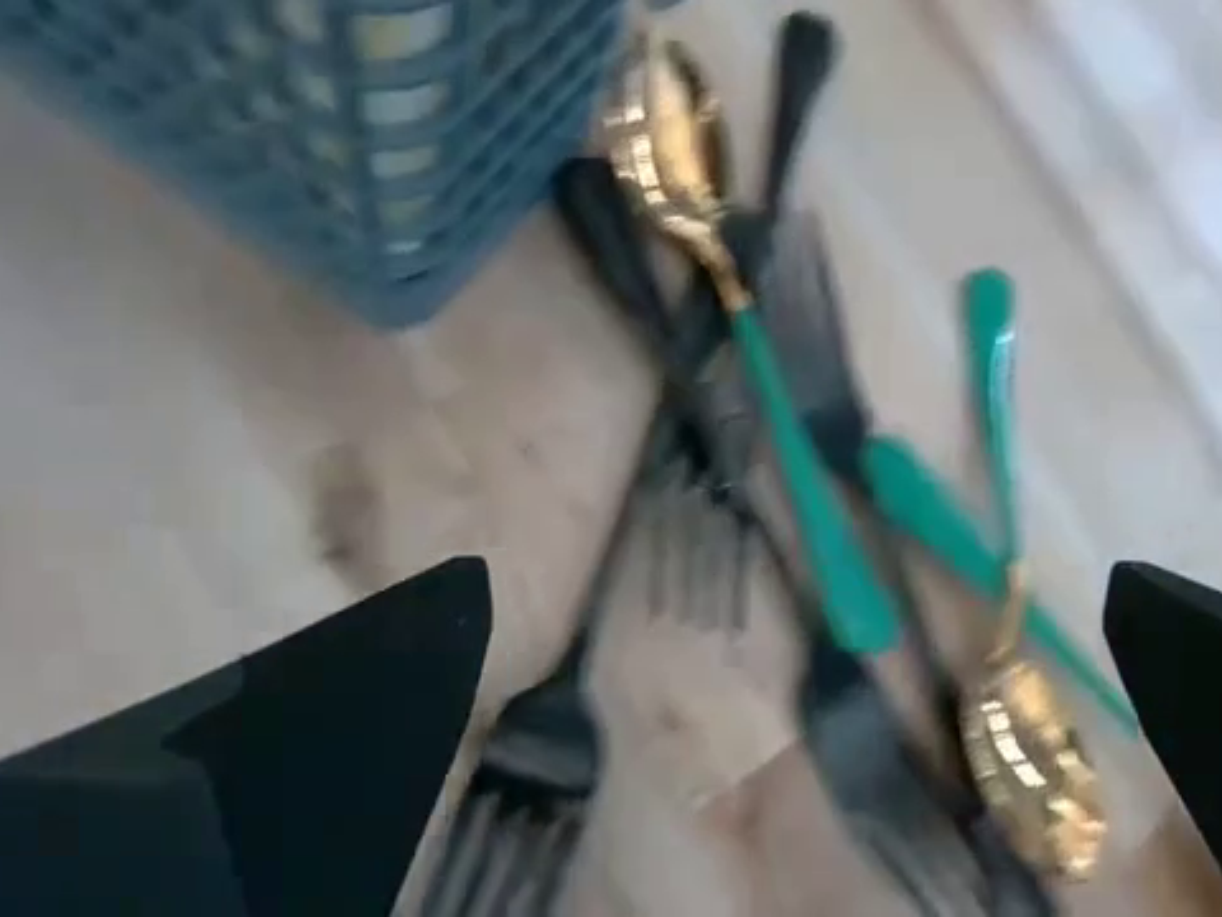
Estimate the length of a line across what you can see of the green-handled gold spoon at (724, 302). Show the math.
True size: about 16.6 cm
Endpoints: (634, 49), (848, 649)
Apparent size = sqrt((848 - 634)^2 + (649 - 49)^2) = 637 px
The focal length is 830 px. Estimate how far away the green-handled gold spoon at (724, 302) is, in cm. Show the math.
Depth = focal length * true size / apparent size = 830 * 16.6 / 637 = 21.6 cm
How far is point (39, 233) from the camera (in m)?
0.179
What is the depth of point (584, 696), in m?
0.182
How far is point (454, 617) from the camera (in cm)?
9.3
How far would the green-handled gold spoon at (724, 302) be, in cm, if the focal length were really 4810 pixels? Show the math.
Depth = focal length * true size / apparent size = 4810 * 16.6 / 637 = 125.3 cm
